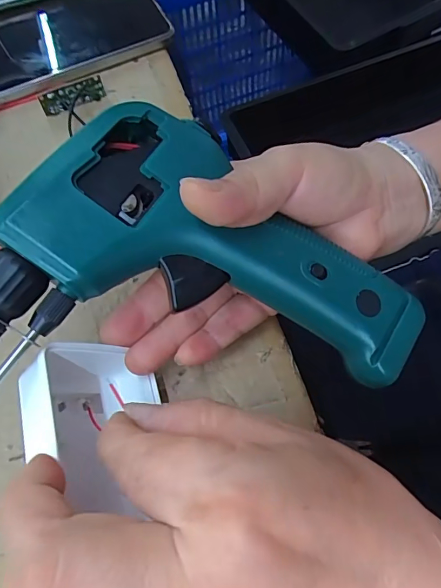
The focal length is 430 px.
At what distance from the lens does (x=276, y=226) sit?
184 millimetres

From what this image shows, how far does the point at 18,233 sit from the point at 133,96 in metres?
0.195

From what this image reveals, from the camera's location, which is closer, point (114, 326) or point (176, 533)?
point (176, 533)

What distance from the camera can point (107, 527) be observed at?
112 mm

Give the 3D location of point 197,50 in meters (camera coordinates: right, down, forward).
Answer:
(-0.062, -0.657, 1.168)

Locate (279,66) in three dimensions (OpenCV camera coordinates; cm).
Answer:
(17.6, -67.8, 128.8)

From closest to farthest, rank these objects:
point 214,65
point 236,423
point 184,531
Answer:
point 184,531, point 236,423, point 214,65

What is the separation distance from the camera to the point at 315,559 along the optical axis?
11.0 centimetres

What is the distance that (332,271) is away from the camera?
0.606ft

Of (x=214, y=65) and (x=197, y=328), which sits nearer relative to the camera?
(x=197, y=328)

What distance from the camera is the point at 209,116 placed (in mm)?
1359

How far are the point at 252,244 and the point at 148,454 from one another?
0.311ft

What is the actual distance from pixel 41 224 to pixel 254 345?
0.116m

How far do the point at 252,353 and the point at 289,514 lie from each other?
4.45 inches

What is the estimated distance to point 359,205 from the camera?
19.7 cm

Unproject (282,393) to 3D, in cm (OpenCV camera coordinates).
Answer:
(3.0, 4.8, 21.0)

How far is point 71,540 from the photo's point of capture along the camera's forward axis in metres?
0.106

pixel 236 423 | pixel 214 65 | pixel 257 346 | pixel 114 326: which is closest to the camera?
pixel 236 423

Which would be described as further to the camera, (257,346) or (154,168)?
(257,346)

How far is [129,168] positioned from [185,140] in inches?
1.07

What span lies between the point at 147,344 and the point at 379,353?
0.101m

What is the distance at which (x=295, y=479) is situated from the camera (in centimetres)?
11.5

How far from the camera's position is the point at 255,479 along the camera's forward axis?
0.111m
